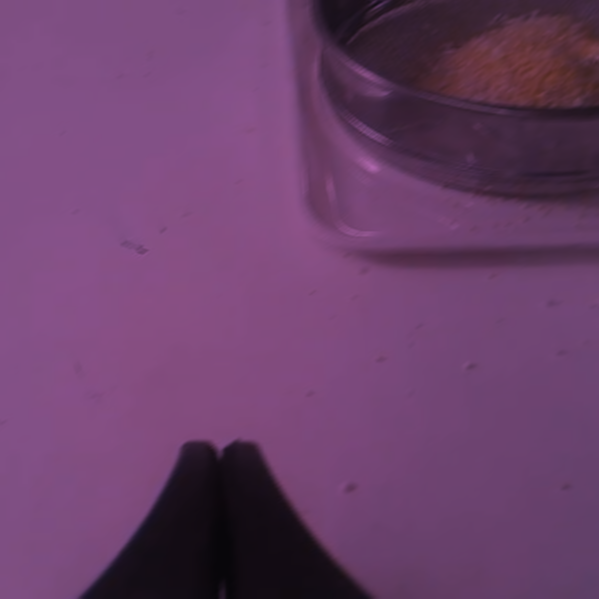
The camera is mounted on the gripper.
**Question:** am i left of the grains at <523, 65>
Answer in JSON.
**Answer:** {"answer": true}

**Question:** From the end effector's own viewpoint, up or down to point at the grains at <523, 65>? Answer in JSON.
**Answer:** {"answer": "up"}

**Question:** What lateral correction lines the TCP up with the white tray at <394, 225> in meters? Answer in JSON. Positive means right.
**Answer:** {"right_m": 0.082}

